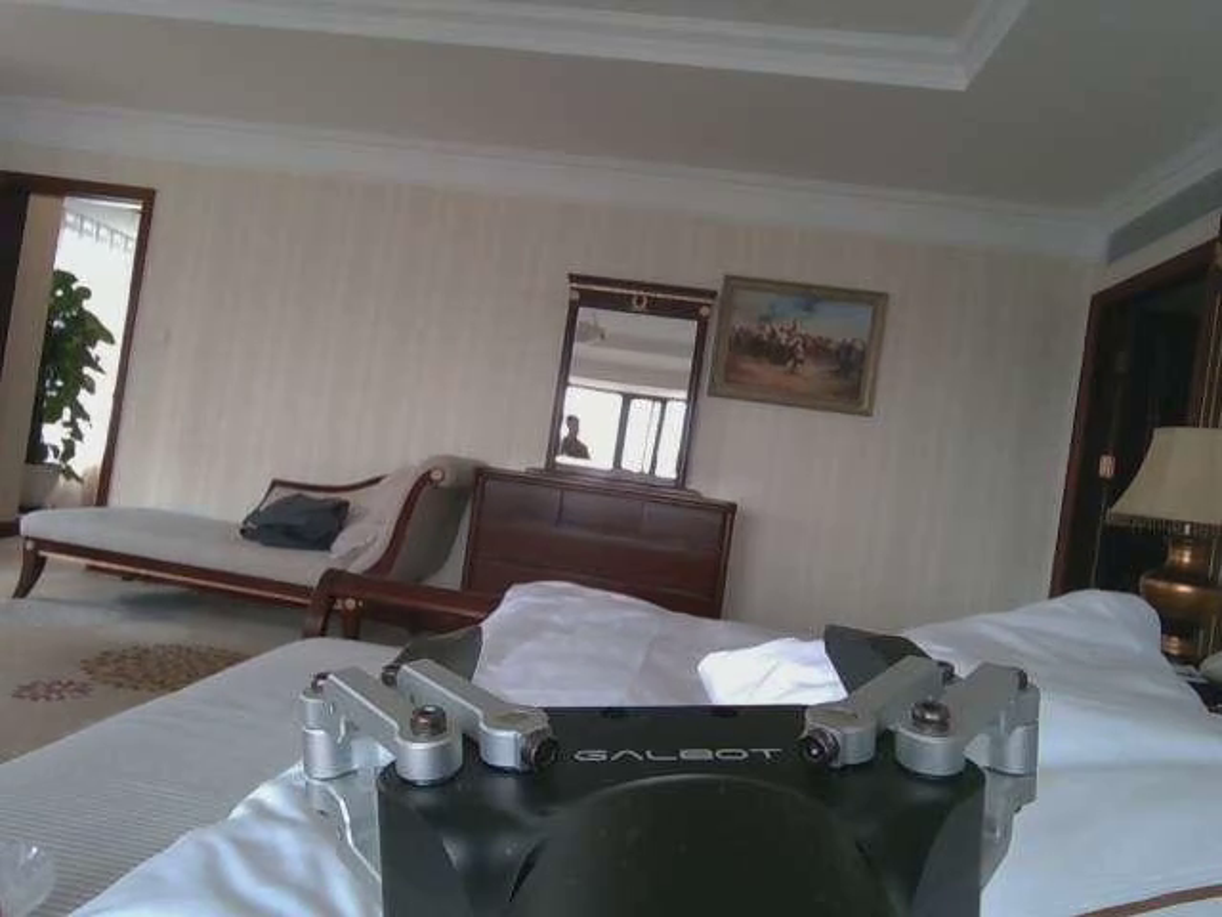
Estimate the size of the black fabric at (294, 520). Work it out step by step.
Actual size ≈ 43.2 cm
Endpoints: (247, 516), (343, 525)
Size in pixels = sqrt((343 - 247)^2 + (525 - 516)^2) = 96 px
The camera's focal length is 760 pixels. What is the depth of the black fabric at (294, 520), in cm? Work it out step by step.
Distance from the camera = focal length * actual size / size in pixels = 760 * 43.2 / 96 = 342.0 cm
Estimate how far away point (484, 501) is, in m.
3.350
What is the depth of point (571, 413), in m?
3.764
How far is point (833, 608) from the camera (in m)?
3.669
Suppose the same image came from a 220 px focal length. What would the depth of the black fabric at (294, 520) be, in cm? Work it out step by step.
Distance from the camera = focal length * actual size / size in pixels = 220 * 43.2 / 96 = 99.0 cm
